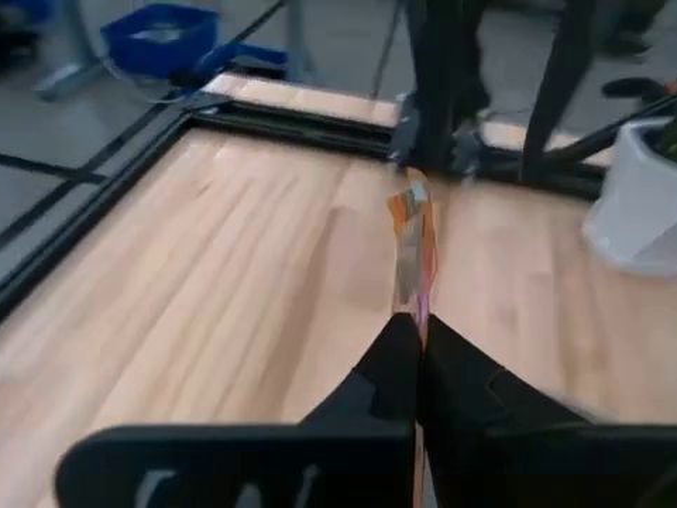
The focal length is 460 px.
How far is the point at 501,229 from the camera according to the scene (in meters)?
0.564

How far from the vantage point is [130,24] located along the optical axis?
275.6cm

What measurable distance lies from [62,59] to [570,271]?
10.302ft

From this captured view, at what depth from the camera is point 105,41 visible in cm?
263.4

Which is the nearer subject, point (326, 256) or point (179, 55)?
point (326, 256)

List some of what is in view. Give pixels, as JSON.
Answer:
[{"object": "orange square paper tea sachet", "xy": [411, 242]}]

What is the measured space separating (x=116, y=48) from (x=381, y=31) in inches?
70.25

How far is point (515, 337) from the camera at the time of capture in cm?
44.6

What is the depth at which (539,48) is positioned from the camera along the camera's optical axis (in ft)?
10.805

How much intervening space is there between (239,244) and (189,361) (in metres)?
0.155

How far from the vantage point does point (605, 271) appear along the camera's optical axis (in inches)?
20.35

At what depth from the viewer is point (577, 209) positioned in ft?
1.969

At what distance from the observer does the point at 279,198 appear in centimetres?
59.1

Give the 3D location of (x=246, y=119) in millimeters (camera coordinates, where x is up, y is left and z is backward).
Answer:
(202, 137, -699)

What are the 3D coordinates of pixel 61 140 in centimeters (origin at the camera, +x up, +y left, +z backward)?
(51.9, 126.3, -218.4)

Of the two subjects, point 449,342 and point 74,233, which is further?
point 74,233

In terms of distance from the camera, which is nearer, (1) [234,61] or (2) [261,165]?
(2) [261,165]

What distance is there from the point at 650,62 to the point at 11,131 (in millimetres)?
4063
